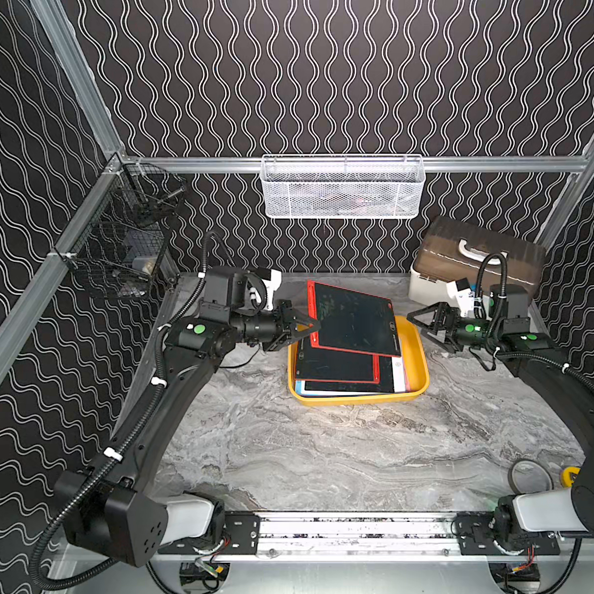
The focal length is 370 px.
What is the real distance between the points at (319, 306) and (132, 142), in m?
0.653
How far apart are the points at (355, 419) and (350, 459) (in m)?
0.099
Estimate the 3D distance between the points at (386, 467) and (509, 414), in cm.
34.5
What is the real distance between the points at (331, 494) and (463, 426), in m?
0.359
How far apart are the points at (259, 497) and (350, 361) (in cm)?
38.7
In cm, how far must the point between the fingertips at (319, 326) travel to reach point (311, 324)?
1.6
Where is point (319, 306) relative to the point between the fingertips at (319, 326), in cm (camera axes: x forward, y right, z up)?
2.7, -0.1, 4.0
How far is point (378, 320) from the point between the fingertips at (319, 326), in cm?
16.3
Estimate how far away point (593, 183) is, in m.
0.955
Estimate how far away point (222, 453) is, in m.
0.869
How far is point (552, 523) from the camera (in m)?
0.568
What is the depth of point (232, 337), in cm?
56.7
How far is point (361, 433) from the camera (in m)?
0.896
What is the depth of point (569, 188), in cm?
99.8
